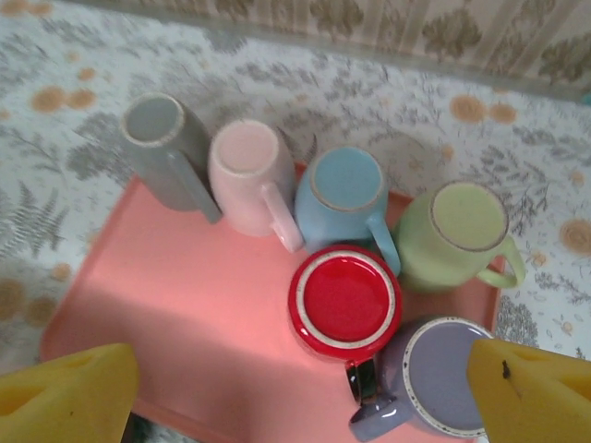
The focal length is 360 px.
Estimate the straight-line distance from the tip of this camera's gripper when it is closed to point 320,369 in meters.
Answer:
0.24

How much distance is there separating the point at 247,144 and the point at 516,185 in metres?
0.29

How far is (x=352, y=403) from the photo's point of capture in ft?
1.01

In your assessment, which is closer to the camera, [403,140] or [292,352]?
[292,352]

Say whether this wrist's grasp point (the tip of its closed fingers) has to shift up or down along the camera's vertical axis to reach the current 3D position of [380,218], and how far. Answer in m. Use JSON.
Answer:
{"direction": "up", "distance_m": 0.038}

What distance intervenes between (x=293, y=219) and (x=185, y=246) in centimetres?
12.3

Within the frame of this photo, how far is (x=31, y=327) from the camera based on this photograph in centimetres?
33.4

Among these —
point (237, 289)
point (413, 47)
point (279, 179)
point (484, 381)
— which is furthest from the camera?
point (413, 47)

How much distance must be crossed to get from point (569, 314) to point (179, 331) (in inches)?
14.29

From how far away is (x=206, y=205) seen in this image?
320 mm

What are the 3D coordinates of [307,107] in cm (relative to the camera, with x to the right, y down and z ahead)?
(1.1, -13.3, 42.1)

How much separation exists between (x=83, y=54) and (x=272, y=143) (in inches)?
13.48

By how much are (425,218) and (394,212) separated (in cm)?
10.4

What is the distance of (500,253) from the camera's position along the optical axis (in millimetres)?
262

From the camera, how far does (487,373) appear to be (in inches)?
3.36

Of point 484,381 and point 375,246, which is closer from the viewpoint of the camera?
point 484,381

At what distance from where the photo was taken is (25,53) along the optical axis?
0.46 metres

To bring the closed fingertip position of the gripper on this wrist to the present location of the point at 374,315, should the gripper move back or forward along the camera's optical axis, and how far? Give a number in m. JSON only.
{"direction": "forward", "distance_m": 0.158}

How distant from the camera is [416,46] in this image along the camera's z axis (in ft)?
1.50

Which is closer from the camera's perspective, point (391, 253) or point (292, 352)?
point (391, 253)

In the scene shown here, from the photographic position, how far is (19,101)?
1.406ft

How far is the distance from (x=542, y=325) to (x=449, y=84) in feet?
0.93

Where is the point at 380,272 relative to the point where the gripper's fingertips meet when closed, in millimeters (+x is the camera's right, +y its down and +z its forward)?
(59, 2, 168)

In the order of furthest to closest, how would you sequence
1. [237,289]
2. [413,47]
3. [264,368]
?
[413,47] > [237,289] > [264,368]

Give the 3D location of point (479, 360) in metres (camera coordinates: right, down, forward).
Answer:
(0.045, 0.035, 0.089)

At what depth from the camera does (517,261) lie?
0.27 metres

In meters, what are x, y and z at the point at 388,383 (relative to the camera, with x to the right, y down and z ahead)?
(0.064, 0.116, 0.255)
